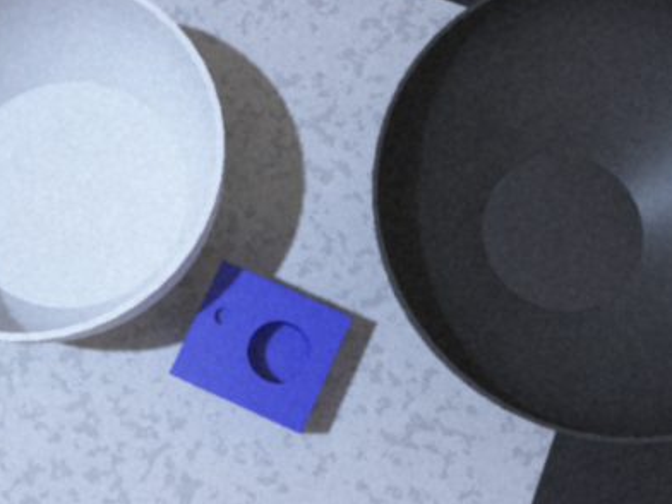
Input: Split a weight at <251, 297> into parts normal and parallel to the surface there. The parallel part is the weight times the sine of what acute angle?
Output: 0 degrees
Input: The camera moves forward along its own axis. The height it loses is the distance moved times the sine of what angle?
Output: 77 degrees
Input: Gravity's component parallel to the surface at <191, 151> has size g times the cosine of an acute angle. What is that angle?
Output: 33 degrees
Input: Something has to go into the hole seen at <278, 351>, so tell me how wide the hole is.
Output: 3 centimetres
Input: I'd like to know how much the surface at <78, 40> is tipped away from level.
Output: 66 degrees
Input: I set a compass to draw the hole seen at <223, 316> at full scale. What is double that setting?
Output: 1 centimetre
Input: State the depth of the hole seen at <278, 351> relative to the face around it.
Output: 2 centimetres
